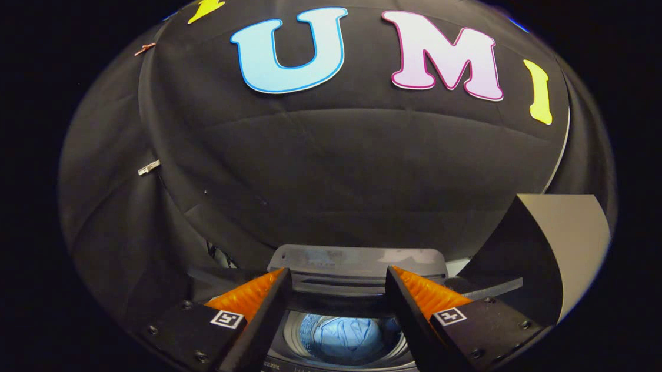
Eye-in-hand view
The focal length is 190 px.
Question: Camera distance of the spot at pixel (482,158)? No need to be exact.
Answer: 47 centimetres

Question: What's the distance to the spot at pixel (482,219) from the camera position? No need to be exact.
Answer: 61 centimetres

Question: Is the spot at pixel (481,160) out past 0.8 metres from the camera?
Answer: No

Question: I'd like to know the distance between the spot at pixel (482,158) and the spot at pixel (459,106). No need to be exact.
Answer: 21 centimetres

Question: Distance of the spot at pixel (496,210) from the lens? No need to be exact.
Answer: 57 centimetres

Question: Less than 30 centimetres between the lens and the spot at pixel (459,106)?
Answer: No

